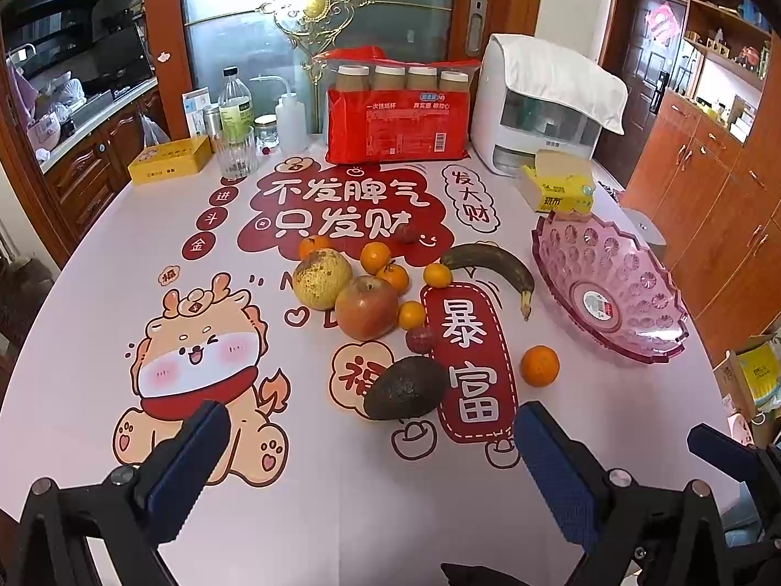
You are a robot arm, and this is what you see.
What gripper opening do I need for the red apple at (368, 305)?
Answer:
66 mm.
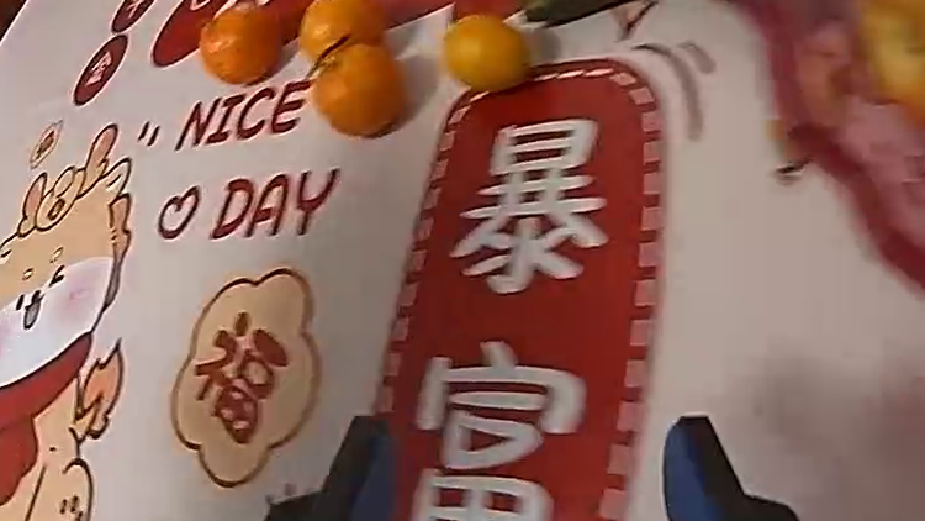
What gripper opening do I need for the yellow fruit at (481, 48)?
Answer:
34 mm.
